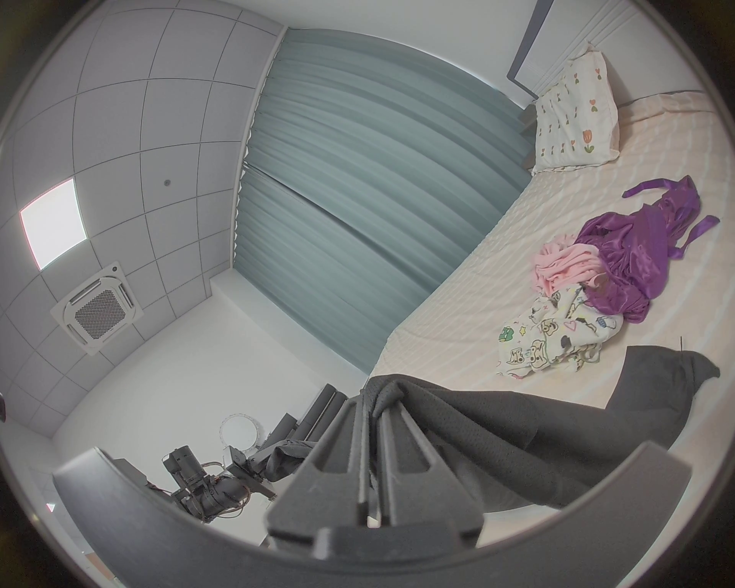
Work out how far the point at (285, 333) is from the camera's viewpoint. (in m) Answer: 2.702m
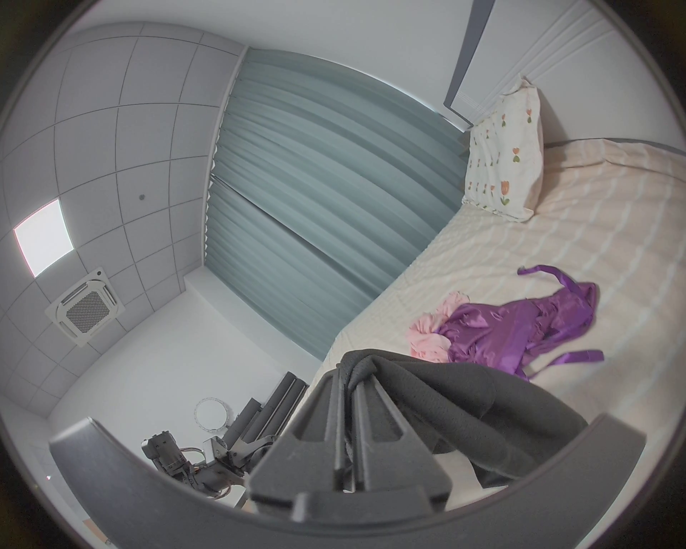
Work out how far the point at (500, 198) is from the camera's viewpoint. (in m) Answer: 0.469m
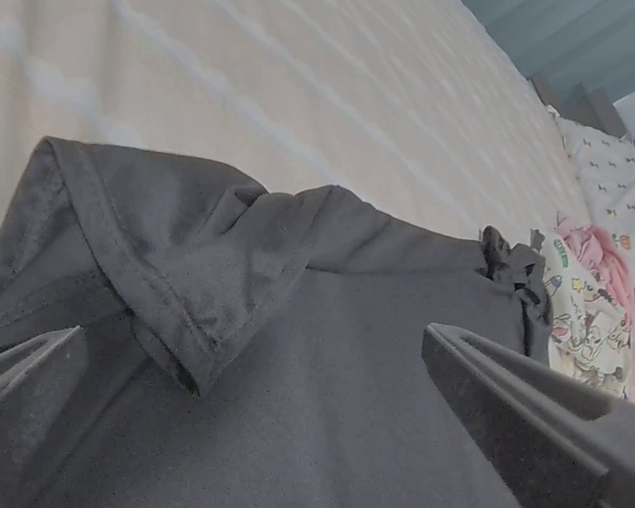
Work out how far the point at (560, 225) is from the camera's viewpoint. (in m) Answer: 0.699m
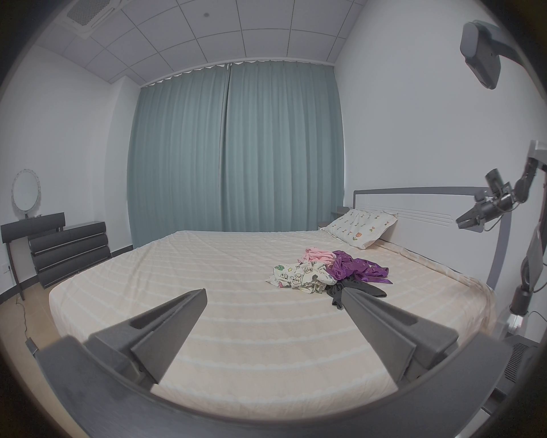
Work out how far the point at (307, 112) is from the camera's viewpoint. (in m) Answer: 1.705m
